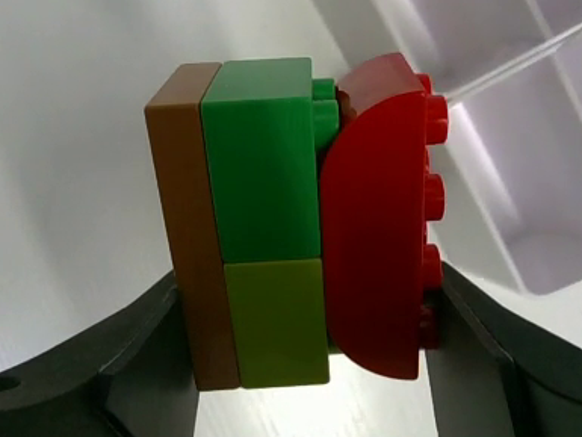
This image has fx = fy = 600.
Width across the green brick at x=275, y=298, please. 0.018 meters
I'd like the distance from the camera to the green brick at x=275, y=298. 0.116 meters
